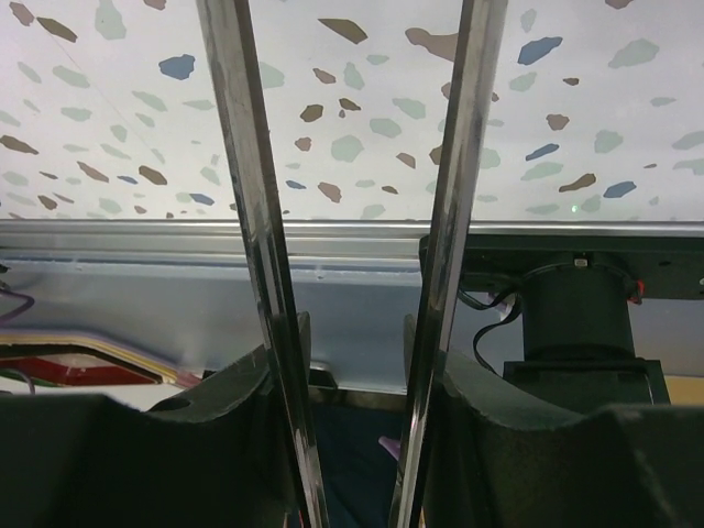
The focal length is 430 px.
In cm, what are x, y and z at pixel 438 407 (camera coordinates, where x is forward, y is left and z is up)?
(8.3, -1.5, -2.6)

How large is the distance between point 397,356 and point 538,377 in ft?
1.055

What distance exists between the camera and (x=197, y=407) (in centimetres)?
7.0

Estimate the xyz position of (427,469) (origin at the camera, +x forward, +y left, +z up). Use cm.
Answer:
(9.4, -1.5, -4.3)

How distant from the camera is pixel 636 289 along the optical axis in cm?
29.6

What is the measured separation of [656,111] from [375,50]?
4.70 inches

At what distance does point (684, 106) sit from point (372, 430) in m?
1.008

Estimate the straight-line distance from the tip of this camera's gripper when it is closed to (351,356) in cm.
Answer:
43.7

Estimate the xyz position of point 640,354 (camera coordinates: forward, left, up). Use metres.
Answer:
(0.444, -0.290, -0.087)

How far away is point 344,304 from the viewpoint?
41.1 cm

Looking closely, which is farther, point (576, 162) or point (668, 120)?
point (576, 162)

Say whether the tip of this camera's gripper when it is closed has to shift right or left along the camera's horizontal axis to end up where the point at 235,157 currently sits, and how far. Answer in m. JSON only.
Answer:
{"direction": "left", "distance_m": 0.017}

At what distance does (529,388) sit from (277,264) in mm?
197

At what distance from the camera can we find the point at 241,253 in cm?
34.3

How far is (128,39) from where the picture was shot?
0.578 ft

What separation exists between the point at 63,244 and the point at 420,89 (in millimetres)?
345

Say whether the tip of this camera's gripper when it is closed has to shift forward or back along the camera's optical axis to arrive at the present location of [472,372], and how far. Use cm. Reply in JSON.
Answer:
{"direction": "back", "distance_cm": 5.7}

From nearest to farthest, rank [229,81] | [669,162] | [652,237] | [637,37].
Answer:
[229,81]
[637,37]
[669,162]
[652,237]

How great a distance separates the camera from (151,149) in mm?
240

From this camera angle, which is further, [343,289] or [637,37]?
[343,289]

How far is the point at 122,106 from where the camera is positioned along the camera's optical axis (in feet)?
0.697

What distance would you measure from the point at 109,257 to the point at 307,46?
0.306 meters

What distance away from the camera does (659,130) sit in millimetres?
186

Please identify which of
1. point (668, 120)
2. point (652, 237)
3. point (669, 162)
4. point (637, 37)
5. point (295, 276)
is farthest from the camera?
point (295, 276)

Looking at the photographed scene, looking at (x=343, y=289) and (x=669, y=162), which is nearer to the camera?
(x=669, y=162)

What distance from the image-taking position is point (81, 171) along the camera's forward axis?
0.268 metres

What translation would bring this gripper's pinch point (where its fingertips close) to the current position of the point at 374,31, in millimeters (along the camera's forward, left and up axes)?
(11, -7, 108)
